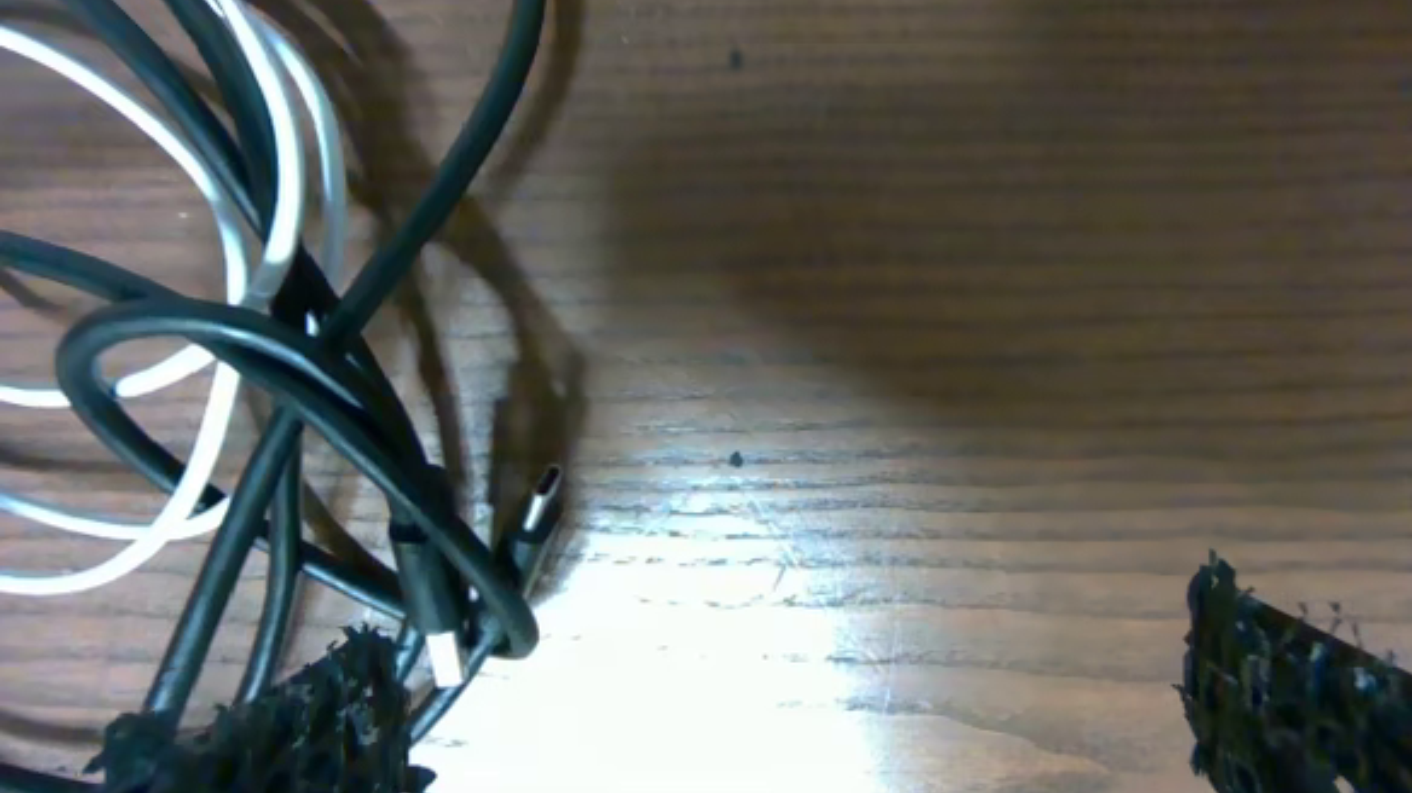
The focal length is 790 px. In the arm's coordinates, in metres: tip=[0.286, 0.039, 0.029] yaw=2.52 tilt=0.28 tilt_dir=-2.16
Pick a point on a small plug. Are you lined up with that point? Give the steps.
Small plug: pixel (537, 508)
Spot straight below the gripper: (769, 567)
Offset right in the image ≈ -0.039 m
Offset up in the image ≈ 0.011 m
Image right, in the arm's axes = (cos(yaw), sin(yaw)) = (cos(2.52), sin(2.52)) = (-0.813, 0.582)
Image up, in the arm's axes = (-sin(yaw), cos(yaw)) = (-0.582, -0.813)
Move = offset right × image right + offset up × image up = -0.039 × (-0.813, 0.582) + 0.011 × (-0.582, -0.813) = (0.025, -0.032) m
Target = tip + move = (0.286, 0.039) + (0.025, -0.032) = (0.311, 0.007) m
Distance to move = √(0.025² + (-0.032)²) = 0.041 m
Lined up (within 0.02 m)? 0.041 ≥ 0.02, so no
